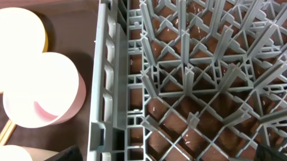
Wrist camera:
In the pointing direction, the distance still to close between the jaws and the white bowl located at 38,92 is 7.9 inches.
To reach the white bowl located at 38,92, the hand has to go left.
